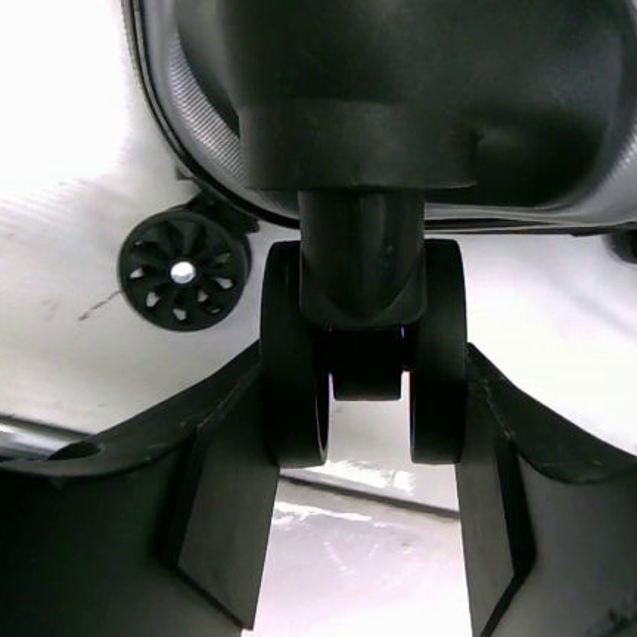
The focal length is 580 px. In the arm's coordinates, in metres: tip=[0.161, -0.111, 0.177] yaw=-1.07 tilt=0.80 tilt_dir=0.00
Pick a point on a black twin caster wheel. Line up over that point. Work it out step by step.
Black twin caster wheel: pixel (363, 350)
Where the gripper would land: (366, 346)
Error right in the picture ~ -0.011 m
Error up in the picture ~ 0.007 m
Picture right, in the arm's axes = (cos(yaw), sin(yaw)) = (cos(-1.07), sin(-1.07)) = (0.480, -0.877)
Picture up, in the arm's axes = (-sin(yaw), cos(yaw)) = (0.877, 0.480)
Move = error right * picture right + error up * picture up = -0.011 * (0.480, -0.877) + 0.007 * (0.877, 0.480) = (0.001, 0.013) m
Goal = tip + move = (0.161, -0.111) + (0.001, 0.013) = (0.162, -0.098) m
Distance to move = sqrt(0.001**2 + 0.013**2) = 0.013 m
Lined up before moving (within 0.02 m)? 0.013 < 0.02, so yes
